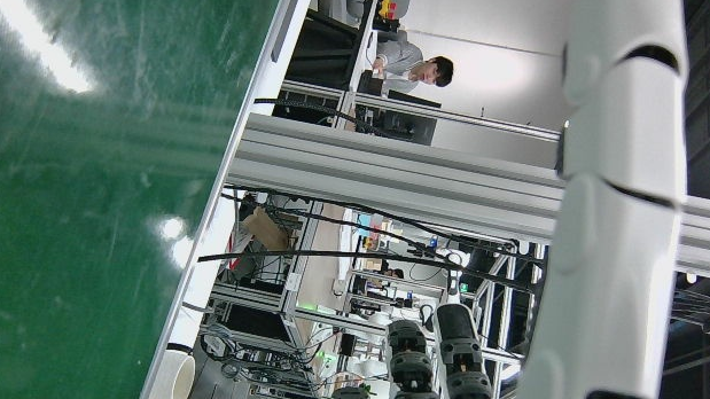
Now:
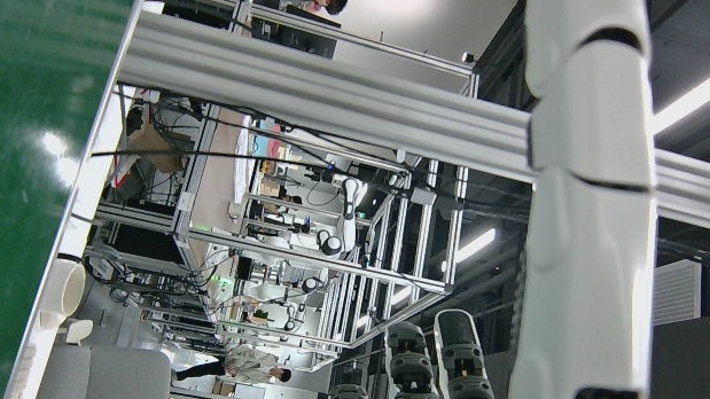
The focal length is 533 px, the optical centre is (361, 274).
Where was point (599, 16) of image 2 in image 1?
moved
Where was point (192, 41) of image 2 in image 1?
[299, 140]
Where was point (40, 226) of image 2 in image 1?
[130, 365]
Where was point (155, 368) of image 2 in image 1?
out of view
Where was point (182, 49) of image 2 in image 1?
[290, 149]
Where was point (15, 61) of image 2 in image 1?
[99, 195]
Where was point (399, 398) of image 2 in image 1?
on the gripper
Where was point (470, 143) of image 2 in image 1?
hidden
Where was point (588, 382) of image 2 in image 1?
on the gripper
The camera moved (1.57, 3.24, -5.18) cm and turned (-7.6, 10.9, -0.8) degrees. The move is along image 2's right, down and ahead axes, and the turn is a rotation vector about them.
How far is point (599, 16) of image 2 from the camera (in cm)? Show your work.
In image 1: it moved, so can't triangulate
Depth ≈ 8.0 cm
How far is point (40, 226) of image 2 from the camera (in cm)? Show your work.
In image 1: (130, 365)
Lens distortion: small
Corrected for the turn = (130, 365) rotated by (7.6, -10.9, 0.8) degrees = (1, 295)
Disparity in y = 295 - 226 = 69 px
Pixels from centre = 295 - 274 = 21 px
Depth = (focal length × move down - pixels from centre × move ahead) / disparity = (533 × 3.24 - 21 × (-5.18)) / 69 = (1726.92 - (-108.78)) / 69 = 1835.7 / 69 = 26.6 cm
